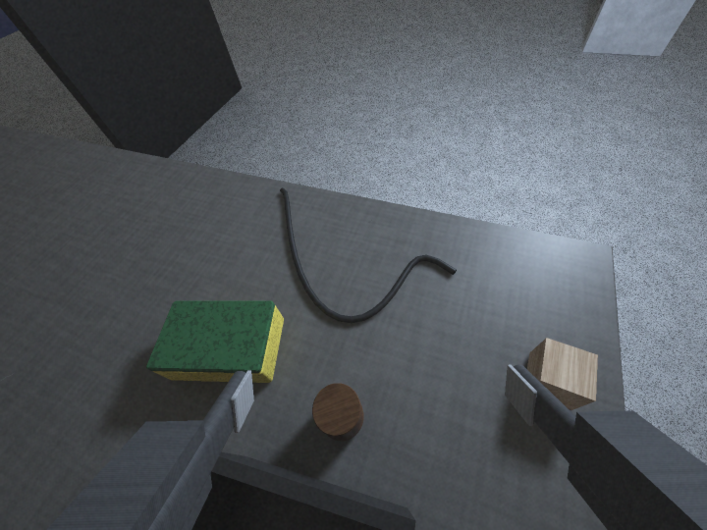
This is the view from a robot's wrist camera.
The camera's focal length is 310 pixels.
1. With 5 cm more along my pointing direction, would I still be short of the sponge at column 218, row 341? Answer yes or no.
yes
2. Measure the sideways offset of the sponge at column 218, row 341 from the jaws. Measure in cm. Use a full sentence.
Relative to the jaws, the side-to-side position of the sponge at column 218, row 341 is 10.9 cm to the left.
3. How far forward is the cylinder at column 338, row 411, measured from the fingertips along where the gripper points (cm)? Use a full sentence.
The remaining forward travel before the fingers are even with the cylinder at column 338, row 411 is 6.6 cm.
4. left or right for the cube at column 565, row 372
Use a full sentence.
Horizontally, the cube at column 565, row 372 is offset from the gripper to the right.
5. camera to the cube at column 565, row 372 distance pls
Measure in cm. Use a full sentence.
From the viewpoint of this photo, the cube at column 565, row 372 is 19.9 cm away.
6. Side of the cylinder at column 338, row 411 with respect to the end effector: left or right? Use a full sentence.
Relative to the gripper, the cylinder at column 338, row 411 is on the left.
7. Would you say the point at column 561, row 271 is left or right of the gripper? Use a full sentence.
The point at column 561, row 271 is positioned to the gripper's right.
8. wrist cam: the cylinder at column 338, row 411 above or below the jaws' center line, how far
Measure in cm. Use a full sentence.
Measured in the wrist cam image, the cylinder at column 338, row 411's vertical distance from the end effector's aim line is 6.2 cm down.
